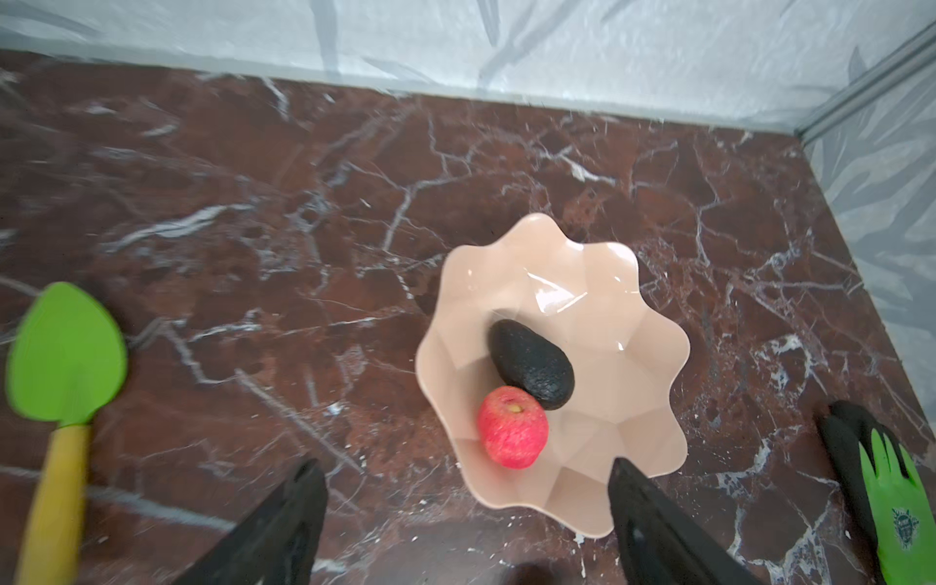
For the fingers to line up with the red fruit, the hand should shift four centimetres right.
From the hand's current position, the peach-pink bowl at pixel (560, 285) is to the right.
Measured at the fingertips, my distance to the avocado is twenty centimetres.
